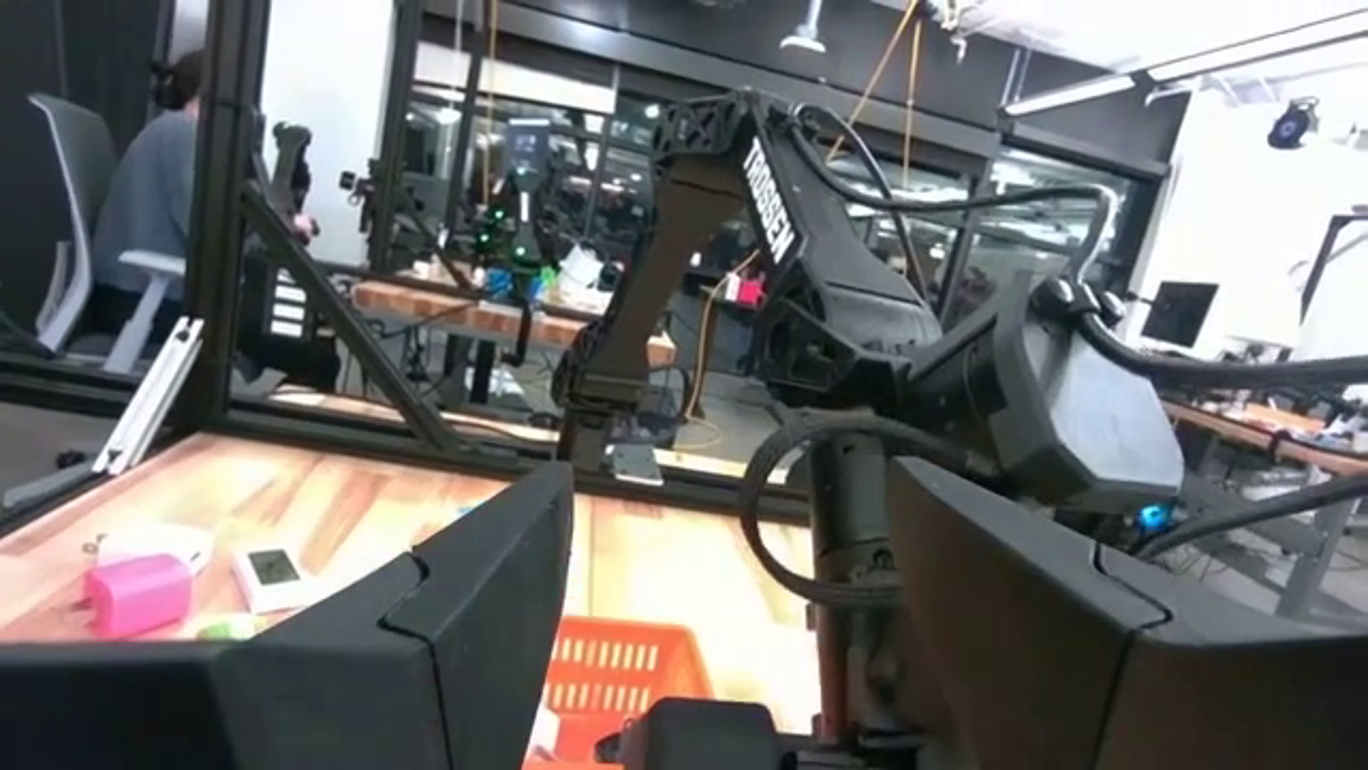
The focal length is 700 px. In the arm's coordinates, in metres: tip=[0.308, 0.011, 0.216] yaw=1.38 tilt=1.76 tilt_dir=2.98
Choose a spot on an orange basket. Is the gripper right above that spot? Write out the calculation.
Orange basket: at (625, 664)
Going straight down, the gripper lands: below the picture
Error right in the picture: about -0.006 m
Error up in the picture: about 0.254 m
Picture right, in the arm's axes = (cos(yaw), sin(yaw)) = (cos(1.38), sin(1.38)) = (0.190, 0.982)
Picture up, in the arm's axes = (-sin(yaw), cos(yaw)) = (-0.982, 0.190)
Move = error right * picture right + error up * picture up = -0.006 * (0.190, 0.982) + 0.254 * (-0.982, 0.190) = (-0.251, 0.042) m
Target = tip + move = (0.308, 0.011) + (-0.251, 0.042) = (0.057, 0.053) m
Length of the move = sqrt((-0.251)^2 + 0.042^2) = 0.254 m
Lined up (within 0.02 m)? 0.254 >= 0.02, so no
